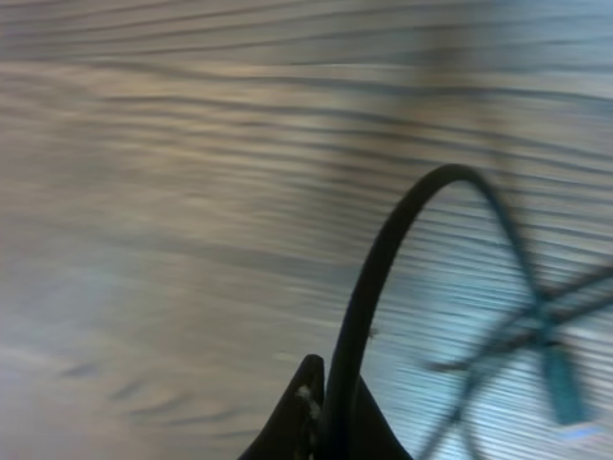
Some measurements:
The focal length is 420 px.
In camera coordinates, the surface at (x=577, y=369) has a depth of fourteen centimetres.
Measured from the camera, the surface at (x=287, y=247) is seventeen centimetres away.
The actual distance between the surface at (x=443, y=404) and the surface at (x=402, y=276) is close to six centimetres.
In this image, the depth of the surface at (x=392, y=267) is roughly fifteen centimetres.
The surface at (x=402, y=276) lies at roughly fifteen centimetres from the camera.
